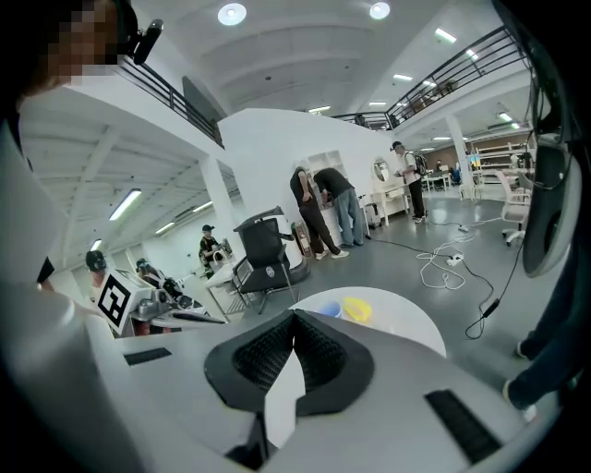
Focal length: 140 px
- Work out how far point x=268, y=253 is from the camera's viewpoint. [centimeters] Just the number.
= 158.3
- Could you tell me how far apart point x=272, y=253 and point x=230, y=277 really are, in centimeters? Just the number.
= 66.6
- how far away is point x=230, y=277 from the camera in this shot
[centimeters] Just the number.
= 166.3
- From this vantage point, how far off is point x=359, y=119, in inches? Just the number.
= 150.8
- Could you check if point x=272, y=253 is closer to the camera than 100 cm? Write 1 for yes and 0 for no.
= 0
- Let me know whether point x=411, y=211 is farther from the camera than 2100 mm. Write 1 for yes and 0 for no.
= 1
